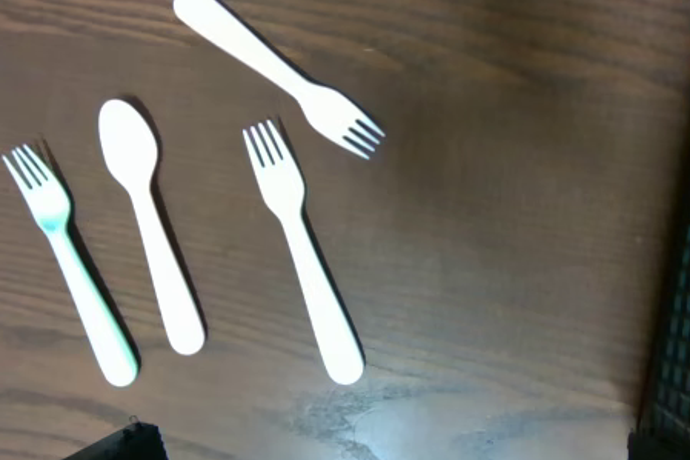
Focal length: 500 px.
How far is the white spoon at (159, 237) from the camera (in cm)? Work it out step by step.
True span ≈ 16.4 cm
Edge pixels: (114, 100), (197, 350)
Span in pixels = √((197 - 114)² + (350 - 100)²) = 263 px
Distance from the camera = focal length · true span / span in pixels = 500 · 16.4 / 263 = 31.2 cm
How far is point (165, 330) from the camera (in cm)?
31.2
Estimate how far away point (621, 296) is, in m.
0.288
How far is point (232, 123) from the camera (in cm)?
30.7
